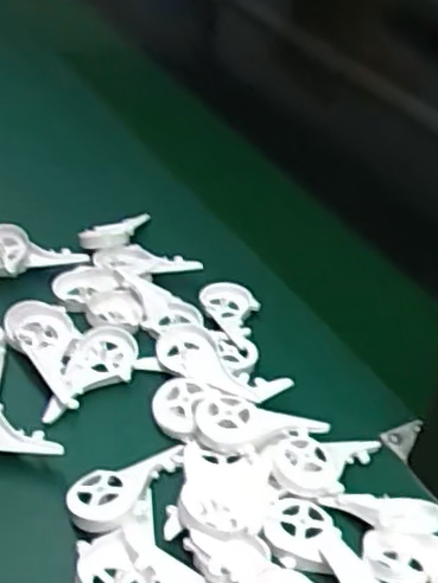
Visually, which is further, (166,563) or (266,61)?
(266,61)

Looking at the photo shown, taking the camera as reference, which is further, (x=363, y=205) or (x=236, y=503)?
(x=363, y=205)

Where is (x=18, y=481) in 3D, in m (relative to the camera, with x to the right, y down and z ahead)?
(-0.128, 0.122, 0.474)

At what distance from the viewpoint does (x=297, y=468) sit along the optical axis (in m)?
0.474

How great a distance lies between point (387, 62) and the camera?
1.400 metres

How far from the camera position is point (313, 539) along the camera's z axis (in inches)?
17.70

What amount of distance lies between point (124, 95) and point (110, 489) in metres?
0.770

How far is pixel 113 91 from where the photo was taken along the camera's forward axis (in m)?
1.110

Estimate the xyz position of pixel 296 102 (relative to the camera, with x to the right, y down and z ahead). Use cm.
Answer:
(17.8, -43.4, 176.9)

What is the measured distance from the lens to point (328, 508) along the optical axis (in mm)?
478

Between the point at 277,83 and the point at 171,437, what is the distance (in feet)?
4.432

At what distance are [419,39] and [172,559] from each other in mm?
1219

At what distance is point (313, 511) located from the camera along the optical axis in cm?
46.9

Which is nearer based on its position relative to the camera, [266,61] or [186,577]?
[186,577]

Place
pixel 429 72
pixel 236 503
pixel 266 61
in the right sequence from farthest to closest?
pixel 266 61 → pixel 429 72 → pixel 236 503

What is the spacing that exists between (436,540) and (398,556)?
0.025 m

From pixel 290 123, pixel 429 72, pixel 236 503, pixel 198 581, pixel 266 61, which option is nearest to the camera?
pixel 198 581

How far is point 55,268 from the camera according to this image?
642 millimetres

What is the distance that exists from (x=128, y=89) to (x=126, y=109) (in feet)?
0.098

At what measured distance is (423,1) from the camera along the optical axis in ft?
4.880

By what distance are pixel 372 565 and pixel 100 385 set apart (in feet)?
0.754

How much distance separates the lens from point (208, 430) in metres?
0.496

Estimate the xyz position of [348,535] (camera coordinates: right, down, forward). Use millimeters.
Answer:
(81, 153, 463)
